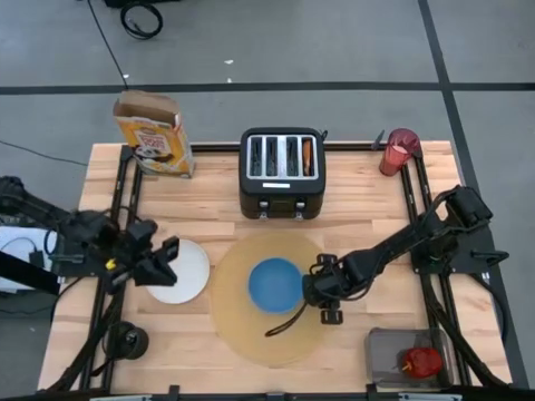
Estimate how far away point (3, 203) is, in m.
0.754
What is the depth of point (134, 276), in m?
0.686
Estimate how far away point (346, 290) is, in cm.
79.0
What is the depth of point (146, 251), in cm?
73.7
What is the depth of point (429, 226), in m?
0.669
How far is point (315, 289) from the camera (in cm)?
78.0
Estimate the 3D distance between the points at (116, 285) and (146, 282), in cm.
5.6
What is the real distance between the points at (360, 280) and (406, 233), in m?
0.146
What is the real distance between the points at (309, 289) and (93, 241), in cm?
46.7
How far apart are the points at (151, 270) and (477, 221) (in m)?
0.630
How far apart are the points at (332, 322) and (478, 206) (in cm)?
43.3
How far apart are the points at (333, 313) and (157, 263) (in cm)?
45.1
